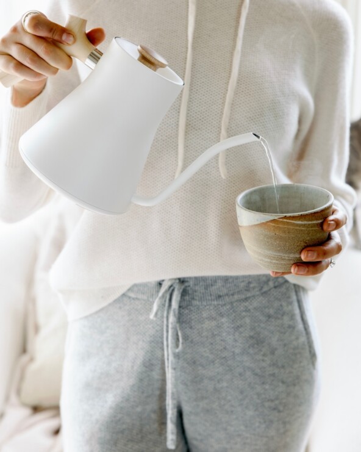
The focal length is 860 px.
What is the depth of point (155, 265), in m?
1.116
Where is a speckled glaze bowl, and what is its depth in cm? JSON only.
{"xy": [283, 225], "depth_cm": 93.8}
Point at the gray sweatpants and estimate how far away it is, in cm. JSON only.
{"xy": [193, 368], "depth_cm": 114.2}
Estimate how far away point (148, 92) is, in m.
0.868
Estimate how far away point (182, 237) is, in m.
1.106
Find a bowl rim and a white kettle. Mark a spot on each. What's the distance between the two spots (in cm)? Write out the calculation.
Bowl rim: pixel (286, 215), depth ≈ 93.2 cm
White kettle: pixel (110, 130), depth ≈ 87.3 cm
Difference in the image plane ≈ 20.4 cm
Depth difference = 93.2 - 87.3 = 5.9 cm
Total distance = sqrt(difference in the image plane^2 + depth difference^2) = sqrt(20.4^2 + 5.9^2) = 21.2 cm
